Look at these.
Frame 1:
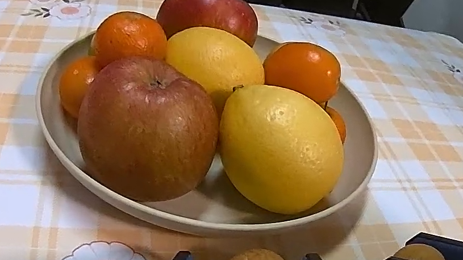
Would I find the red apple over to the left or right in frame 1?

Left

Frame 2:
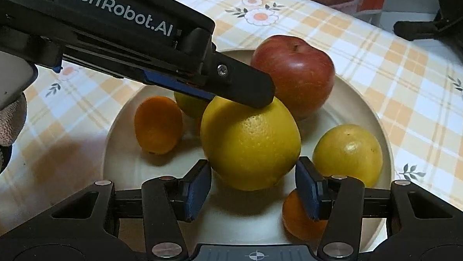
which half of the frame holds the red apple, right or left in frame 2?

Right

